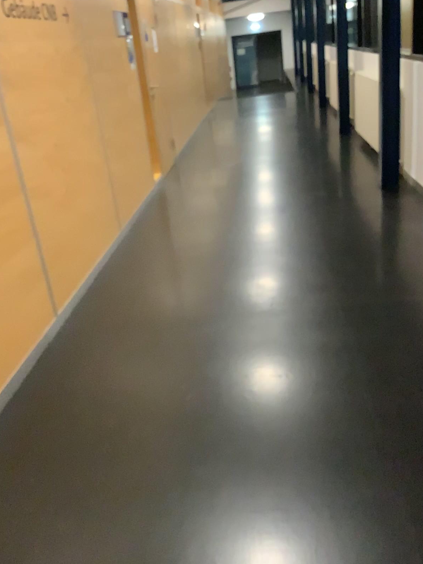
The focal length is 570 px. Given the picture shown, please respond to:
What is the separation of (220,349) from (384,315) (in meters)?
0.88

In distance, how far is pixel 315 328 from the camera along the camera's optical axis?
2953 millimetres

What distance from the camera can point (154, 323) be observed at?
3.24 metres

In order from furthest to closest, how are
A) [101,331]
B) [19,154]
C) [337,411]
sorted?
1. [101,331]
2. [19,154]
3. [337,411]

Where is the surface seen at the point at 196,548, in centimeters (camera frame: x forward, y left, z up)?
(175, 5, -82)

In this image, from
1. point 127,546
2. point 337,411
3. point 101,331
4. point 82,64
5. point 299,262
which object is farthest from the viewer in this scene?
point 82,64

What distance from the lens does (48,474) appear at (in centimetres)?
216

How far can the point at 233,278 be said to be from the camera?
3688mm

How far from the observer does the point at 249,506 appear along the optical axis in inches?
74.2

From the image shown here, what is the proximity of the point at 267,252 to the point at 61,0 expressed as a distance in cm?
218

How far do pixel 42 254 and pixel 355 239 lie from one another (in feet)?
7.19

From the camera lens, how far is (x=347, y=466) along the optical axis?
6.58ft

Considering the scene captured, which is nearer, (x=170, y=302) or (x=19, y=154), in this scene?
(x=19, y=154)

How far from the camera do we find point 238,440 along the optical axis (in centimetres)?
221

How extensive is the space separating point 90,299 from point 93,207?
85 cm

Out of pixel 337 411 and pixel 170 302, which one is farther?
pixel 170 302

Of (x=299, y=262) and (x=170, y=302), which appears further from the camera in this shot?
(x=299, y=262)

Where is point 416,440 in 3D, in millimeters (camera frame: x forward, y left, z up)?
(2090, -746, -577)

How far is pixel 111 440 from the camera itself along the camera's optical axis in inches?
90.7

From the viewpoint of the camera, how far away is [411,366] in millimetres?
2544

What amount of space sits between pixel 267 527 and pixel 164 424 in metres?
0.70

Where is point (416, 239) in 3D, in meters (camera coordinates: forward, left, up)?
(3.96, -1.41, 0.30)

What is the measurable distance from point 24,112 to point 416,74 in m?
3.31
